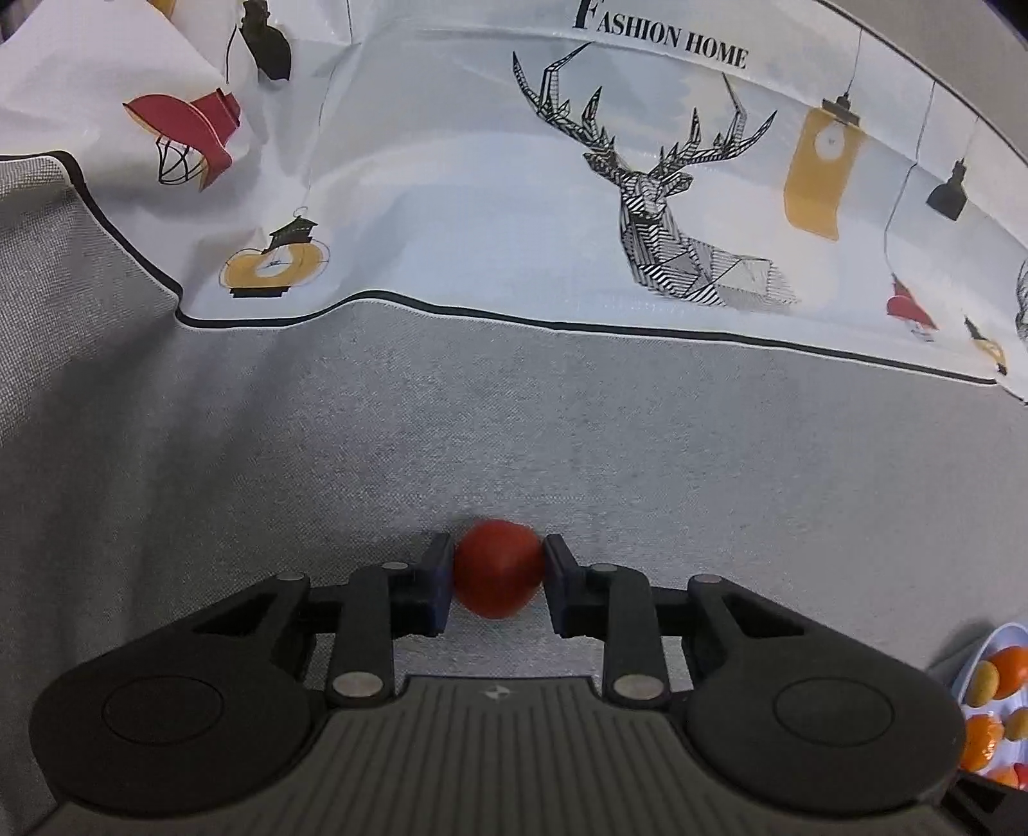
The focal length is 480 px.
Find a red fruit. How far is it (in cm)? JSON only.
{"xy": [498, 561], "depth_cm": 14.0}
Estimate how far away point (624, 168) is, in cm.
28.8
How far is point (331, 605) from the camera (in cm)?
9.1
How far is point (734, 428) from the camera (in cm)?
21.7
